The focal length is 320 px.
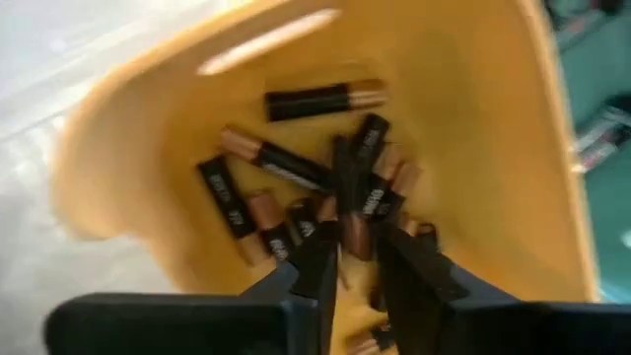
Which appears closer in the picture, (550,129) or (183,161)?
(550,129)

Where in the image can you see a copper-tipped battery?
[356, 235]

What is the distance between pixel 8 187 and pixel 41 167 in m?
0.012

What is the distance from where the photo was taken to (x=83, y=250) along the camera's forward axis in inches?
4.41

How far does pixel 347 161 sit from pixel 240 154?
0.122ft

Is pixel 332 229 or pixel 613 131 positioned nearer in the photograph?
pixel 332 229

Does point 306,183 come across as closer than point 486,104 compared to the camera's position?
No

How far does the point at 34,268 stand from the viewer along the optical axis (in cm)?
11.0

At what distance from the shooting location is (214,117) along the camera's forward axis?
0.355 ft

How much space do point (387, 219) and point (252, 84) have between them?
7.0 centimetres

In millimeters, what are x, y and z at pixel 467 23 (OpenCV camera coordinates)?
(39, -41, 82)

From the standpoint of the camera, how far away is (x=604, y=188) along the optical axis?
13.8cm

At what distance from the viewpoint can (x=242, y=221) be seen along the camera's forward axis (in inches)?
4.50

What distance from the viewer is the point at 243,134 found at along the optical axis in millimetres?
109

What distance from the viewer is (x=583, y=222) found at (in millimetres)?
80

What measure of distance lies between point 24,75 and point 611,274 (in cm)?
25.5

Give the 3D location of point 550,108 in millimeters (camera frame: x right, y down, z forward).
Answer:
(54, -17, 73)

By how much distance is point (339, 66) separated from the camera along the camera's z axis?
0.113m
